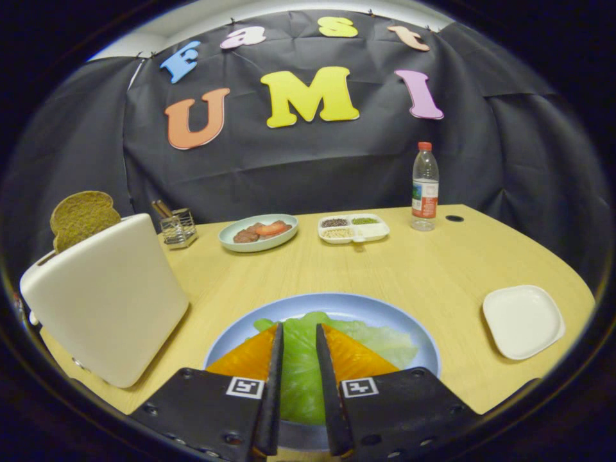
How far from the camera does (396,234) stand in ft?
1.44

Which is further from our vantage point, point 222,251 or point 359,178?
point 359,178

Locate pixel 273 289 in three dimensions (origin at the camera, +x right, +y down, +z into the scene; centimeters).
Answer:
(-5.4, 10.2, 30.3)

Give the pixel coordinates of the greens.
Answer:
(301, 359)

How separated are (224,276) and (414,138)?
2.705 feet

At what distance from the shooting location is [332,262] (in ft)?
1.18

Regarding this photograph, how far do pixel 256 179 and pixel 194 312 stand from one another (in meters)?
0.60

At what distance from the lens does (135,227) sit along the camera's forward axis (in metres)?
0.17

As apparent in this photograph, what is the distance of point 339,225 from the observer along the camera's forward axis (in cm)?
49.9

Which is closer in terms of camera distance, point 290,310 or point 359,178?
point 290,310

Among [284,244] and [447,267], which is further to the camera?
[284,244]

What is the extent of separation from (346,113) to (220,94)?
53.6cm

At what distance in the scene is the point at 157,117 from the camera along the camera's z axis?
606mm

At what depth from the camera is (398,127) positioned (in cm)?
64.2

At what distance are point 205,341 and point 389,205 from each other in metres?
0.76

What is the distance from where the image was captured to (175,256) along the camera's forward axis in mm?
477

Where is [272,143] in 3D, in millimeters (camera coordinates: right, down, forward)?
(-131, -373, 695)

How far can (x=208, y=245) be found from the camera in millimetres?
523
